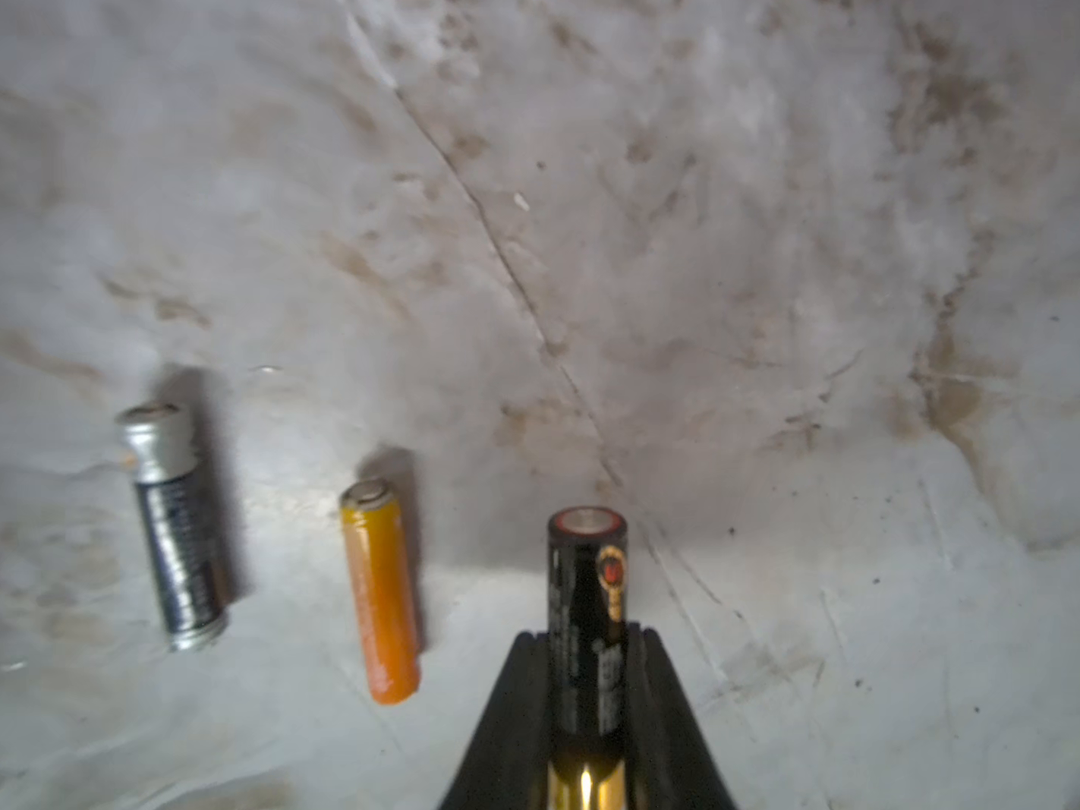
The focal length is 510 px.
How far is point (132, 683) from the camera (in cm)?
10.4
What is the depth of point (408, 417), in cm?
9.8
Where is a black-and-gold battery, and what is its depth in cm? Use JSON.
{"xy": [587, 570], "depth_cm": 8.1}
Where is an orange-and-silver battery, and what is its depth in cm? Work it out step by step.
Location: (369, 504)
Endpoints: (364, 480), (401, 700)
Size in pixels = √((401 - 364)² + (700 - 480)²) = 223 px
Real size ≈ 4.4 cm
Distance = focal length · real size / size in pixels = 510 · 4.4 / 223 = 10.1 cm
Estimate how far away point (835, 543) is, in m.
0.12
